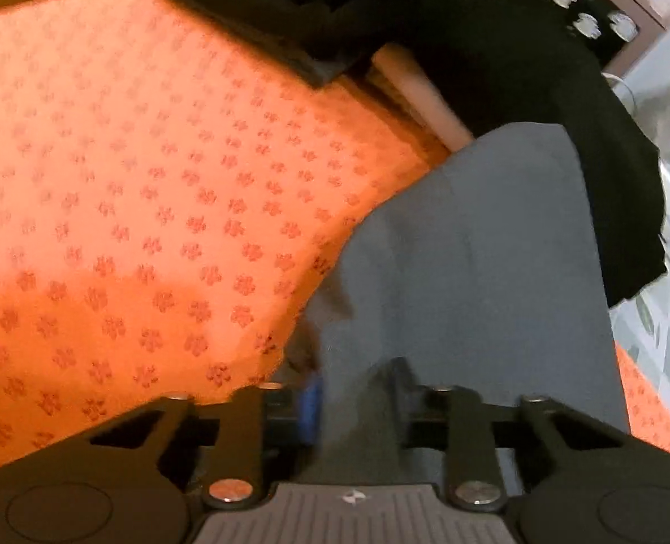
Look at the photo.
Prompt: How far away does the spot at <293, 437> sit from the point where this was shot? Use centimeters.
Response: approximately 8.5 cm

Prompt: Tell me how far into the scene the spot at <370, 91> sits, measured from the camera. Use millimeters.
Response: approximately 373 mm

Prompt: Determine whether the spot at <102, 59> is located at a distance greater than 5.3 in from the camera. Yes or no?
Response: yes

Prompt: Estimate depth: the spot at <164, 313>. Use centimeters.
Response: approximately 19.3 cm

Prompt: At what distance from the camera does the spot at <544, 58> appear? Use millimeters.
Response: approximately 291 mm

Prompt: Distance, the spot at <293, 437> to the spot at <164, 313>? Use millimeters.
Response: approximately 131 mm

